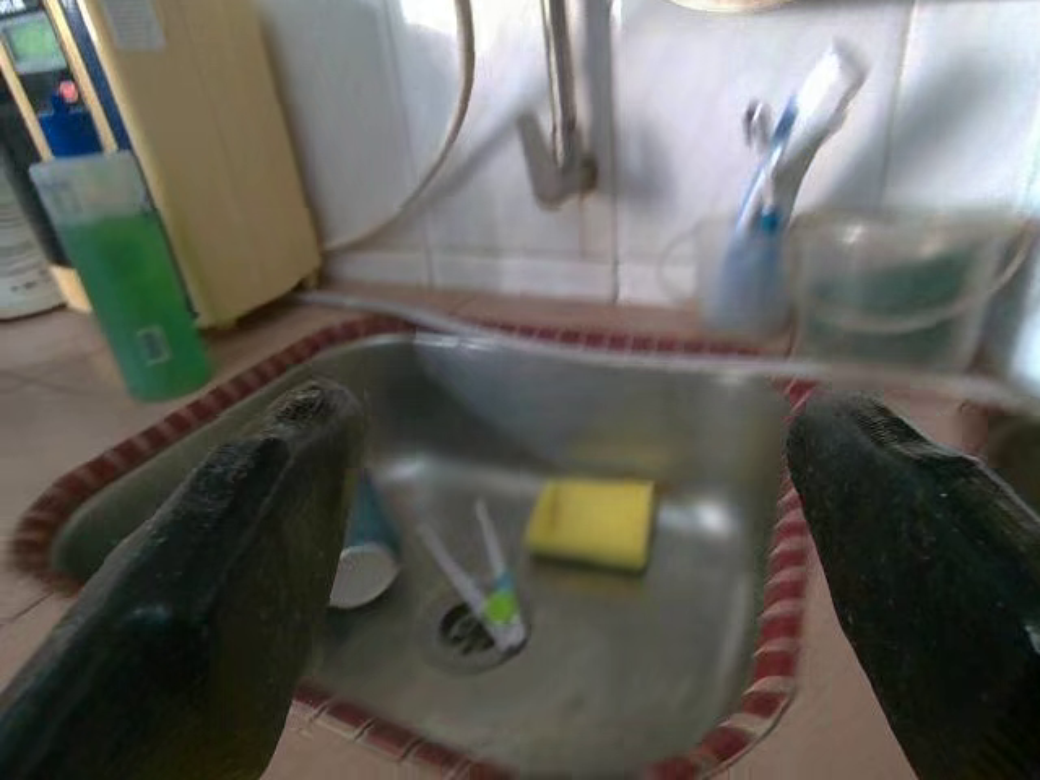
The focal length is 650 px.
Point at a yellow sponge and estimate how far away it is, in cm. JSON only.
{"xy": [587, 520], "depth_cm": 51.3}
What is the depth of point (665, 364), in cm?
46.8
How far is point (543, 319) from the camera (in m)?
0.552
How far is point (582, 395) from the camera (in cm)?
51.6
